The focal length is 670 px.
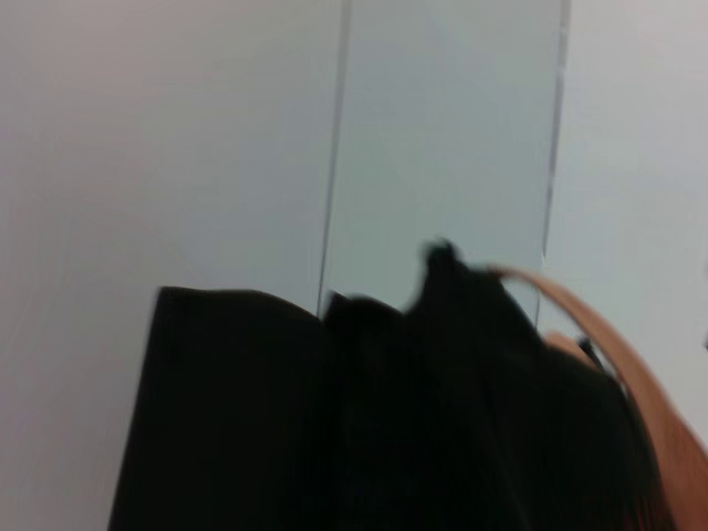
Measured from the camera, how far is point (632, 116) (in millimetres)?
822

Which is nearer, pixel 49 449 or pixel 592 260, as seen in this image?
pixel 49 449

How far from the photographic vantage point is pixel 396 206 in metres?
0.640

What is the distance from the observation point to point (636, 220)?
2.649ft

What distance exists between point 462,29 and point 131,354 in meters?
0.479

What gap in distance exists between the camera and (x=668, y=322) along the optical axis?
0.781 metres

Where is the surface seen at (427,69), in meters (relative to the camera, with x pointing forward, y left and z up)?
(0.668, -0.080, 0.197)

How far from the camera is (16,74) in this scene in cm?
41.0

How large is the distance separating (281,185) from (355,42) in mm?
156

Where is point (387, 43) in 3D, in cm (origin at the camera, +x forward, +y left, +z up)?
(62.4, -3.8, 20.8)

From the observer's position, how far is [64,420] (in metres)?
0.439

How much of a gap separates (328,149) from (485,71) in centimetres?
25.8

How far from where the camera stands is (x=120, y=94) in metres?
0.457

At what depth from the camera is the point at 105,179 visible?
1.485 feet

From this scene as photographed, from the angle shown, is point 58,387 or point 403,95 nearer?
point 58,387

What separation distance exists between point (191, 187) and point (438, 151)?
287 millimetres

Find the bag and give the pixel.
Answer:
[332,433]

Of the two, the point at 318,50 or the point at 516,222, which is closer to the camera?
the point at 318,50
